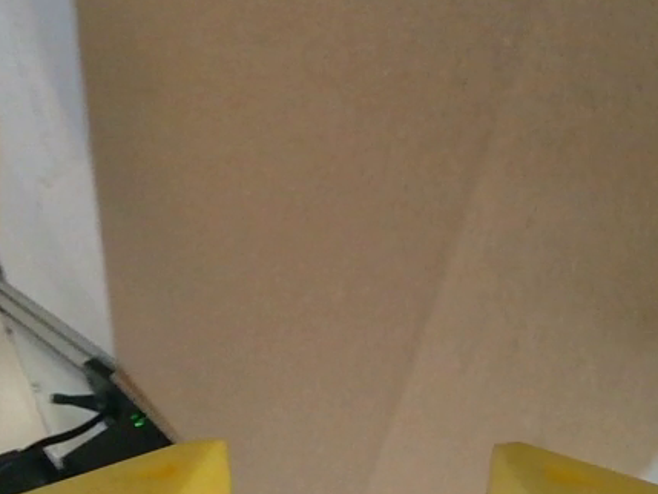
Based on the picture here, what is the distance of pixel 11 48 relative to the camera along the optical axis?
366mm

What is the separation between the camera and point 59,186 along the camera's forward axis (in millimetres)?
404

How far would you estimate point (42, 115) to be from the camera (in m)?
0.375

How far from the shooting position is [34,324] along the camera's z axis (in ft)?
1.920

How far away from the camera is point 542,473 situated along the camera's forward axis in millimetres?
77

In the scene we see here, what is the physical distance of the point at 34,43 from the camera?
1.126 feet

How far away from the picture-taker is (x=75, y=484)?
0.075 metres

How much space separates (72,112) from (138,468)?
0.309 m

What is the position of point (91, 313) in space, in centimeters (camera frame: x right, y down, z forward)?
(-18.0, 5.1, 46.2)

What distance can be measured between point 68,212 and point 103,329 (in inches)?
3.83

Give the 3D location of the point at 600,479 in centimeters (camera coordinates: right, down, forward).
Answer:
(3.5, 3.0, 7.5)

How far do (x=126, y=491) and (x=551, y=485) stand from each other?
0.172 ft

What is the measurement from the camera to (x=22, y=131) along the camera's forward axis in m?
0.409

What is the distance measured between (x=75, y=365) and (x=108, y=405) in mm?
72

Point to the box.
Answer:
[324, 161]
